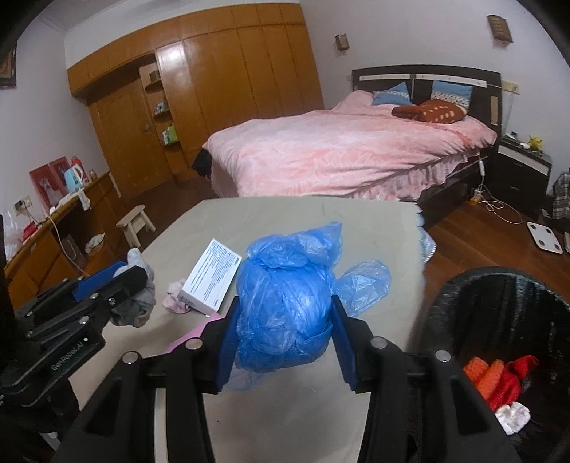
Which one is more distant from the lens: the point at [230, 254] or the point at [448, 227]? point at [448, 227]
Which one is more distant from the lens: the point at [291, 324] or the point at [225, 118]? point at [225, 118]
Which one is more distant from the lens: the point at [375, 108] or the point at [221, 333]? point at [375, 108]
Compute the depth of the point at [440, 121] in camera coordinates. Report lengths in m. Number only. 1.112
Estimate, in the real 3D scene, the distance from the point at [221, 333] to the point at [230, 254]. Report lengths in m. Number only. 0.253
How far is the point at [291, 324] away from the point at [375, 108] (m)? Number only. 2.220
